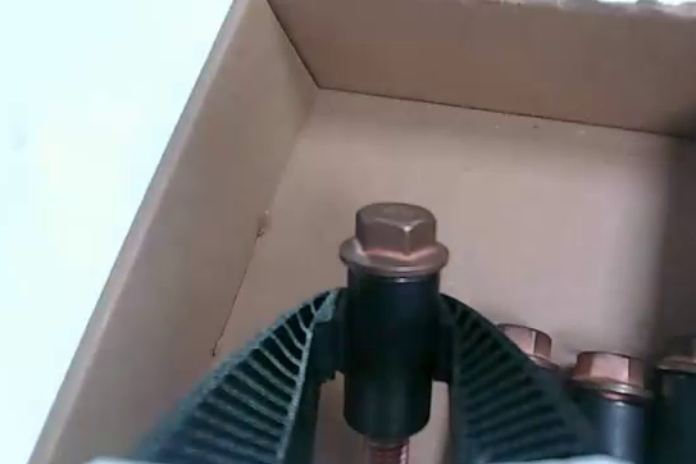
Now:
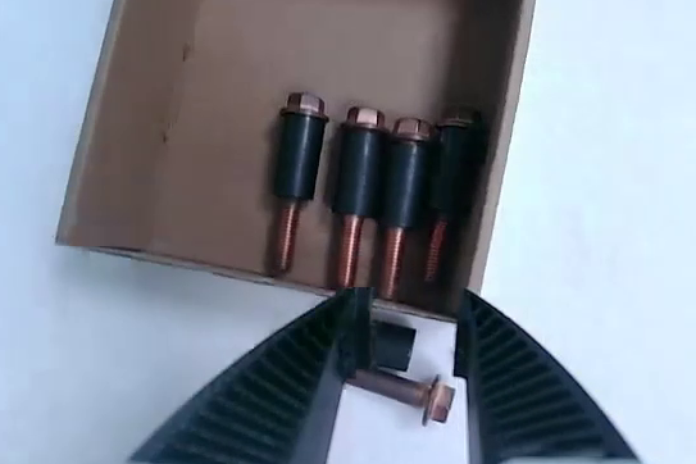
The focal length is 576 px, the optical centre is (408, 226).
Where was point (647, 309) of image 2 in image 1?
out of view
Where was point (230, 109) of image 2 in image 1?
hidden
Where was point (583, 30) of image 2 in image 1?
out of view
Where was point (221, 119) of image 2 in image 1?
hidden
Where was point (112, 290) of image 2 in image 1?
out of view
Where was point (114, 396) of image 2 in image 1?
out of view
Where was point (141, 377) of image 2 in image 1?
out of view
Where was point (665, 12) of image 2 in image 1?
out of view
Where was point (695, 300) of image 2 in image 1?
out of view
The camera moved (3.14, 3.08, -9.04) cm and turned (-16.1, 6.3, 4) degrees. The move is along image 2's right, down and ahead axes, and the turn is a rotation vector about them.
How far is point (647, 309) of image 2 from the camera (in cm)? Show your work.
In image 1: out of view, so can't triangulate
Depth by eye ~ 23.5 cm
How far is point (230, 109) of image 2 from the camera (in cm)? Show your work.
In image 1: hidden, so can't triangulate
Depth by eye ~ 25.5 cm
